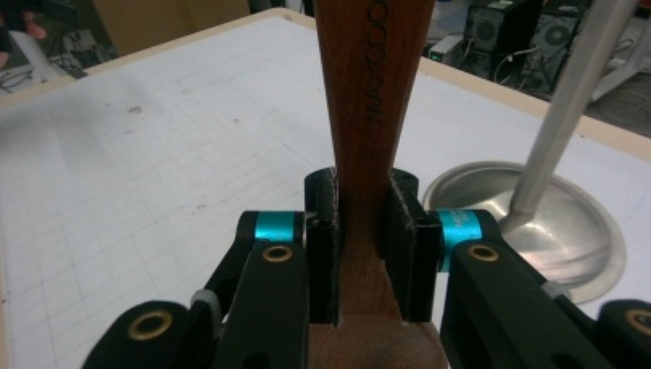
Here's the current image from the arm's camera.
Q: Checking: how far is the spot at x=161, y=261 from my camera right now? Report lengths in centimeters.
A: 28 centimeters
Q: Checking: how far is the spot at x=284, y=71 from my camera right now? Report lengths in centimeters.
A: 52 centimeters
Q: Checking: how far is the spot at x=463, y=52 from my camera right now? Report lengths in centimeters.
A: 166 centimeters
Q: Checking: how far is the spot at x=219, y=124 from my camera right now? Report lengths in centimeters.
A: 43 centimeters
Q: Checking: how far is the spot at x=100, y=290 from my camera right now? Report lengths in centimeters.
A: 27 centimeters
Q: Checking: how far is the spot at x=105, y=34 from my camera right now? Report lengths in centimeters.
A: 201 centimeters
